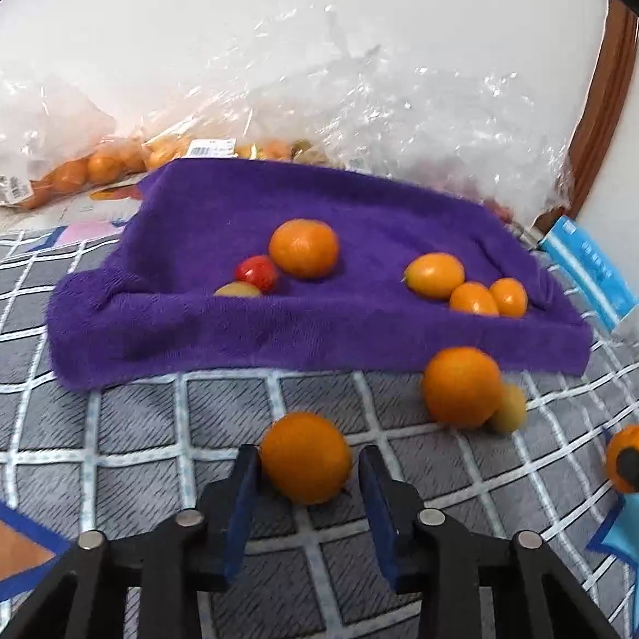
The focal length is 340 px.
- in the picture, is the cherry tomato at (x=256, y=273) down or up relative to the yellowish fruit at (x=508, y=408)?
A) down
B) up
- B) up
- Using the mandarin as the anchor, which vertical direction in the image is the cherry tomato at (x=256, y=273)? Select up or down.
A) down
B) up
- B) up
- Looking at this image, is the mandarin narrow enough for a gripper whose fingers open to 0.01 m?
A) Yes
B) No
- B) No
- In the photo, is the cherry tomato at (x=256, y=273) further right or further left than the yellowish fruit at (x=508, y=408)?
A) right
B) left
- B) left
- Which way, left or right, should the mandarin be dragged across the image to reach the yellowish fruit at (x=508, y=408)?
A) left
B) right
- B) right
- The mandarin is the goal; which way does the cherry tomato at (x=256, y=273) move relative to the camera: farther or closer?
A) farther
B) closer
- B) closer
